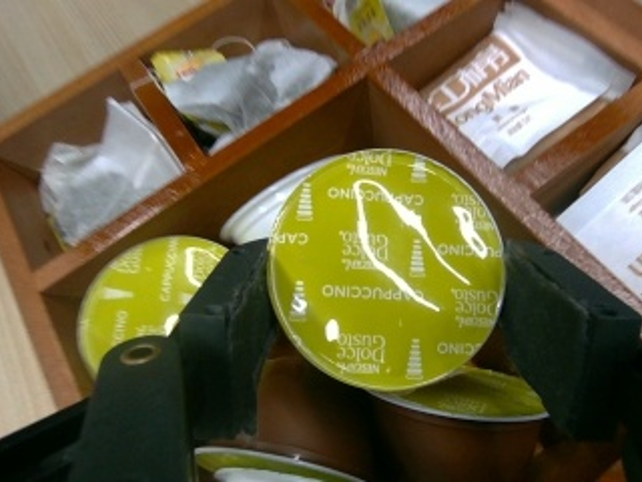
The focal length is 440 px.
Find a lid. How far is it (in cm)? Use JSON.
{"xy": [386, 274], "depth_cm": 8.5}
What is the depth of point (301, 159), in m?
0.149
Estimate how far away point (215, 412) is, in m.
0.069
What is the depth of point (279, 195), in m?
0.127
